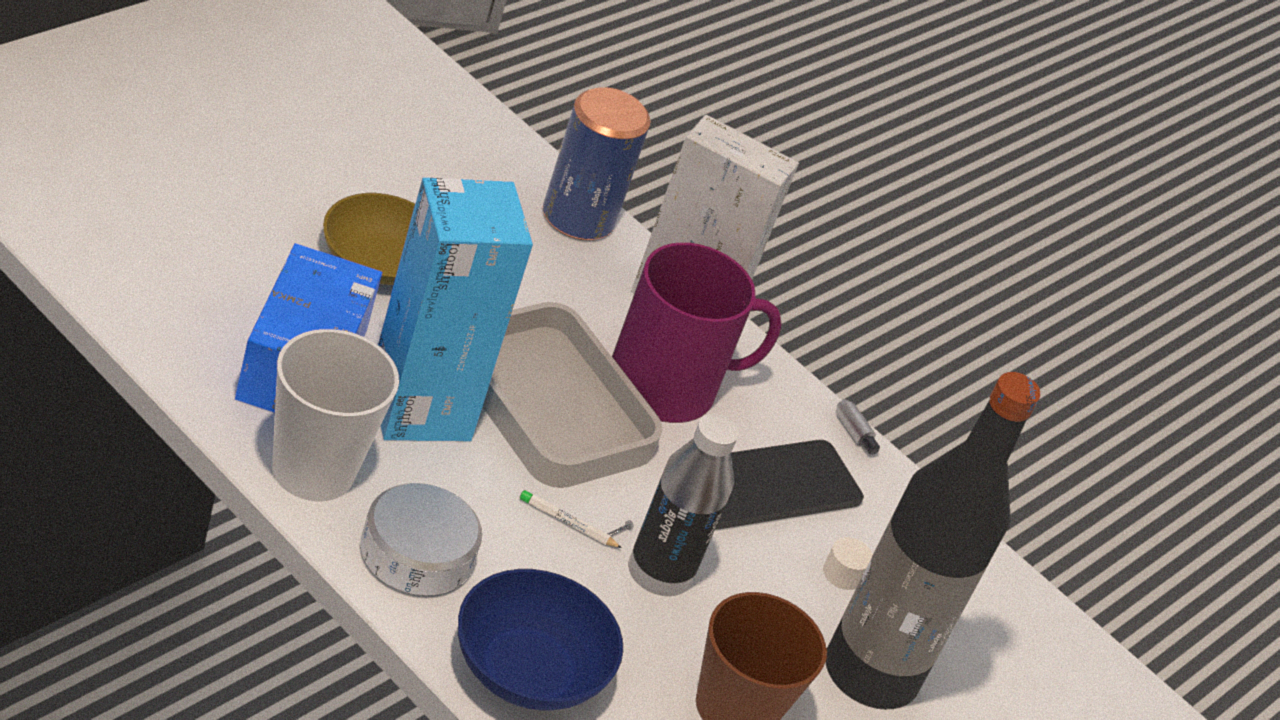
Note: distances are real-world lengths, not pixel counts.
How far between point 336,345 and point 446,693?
0.273m

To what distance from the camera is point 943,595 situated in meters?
1.689

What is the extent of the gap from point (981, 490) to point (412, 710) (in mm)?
1284

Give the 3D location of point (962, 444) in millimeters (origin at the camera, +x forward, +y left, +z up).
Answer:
(1649, -221, -58)

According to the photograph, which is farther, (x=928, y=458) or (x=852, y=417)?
(x=928, y=458)

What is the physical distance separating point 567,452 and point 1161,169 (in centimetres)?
236.9

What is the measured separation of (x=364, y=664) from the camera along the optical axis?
9.219 ft

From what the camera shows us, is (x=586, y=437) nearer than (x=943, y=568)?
No

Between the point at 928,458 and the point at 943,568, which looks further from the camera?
the point at 928,458

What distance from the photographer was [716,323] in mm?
1866

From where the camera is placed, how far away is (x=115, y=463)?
261.1 centimetres

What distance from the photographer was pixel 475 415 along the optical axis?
184.1 centimetres

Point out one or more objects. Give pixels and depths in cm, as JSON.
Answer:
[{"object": "cap", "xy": [847, 563], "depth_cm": 184.0}]

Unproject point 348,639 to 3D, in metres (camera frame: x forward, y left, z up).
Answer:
(2.831, 0.344, -0.330)

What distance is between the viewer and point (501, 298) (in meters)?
1.757

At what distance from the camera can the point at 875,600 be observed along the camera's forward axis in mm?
1719

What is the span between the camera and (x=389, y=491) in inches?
68.98

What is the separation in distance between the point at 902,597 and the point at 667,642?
0.183 m
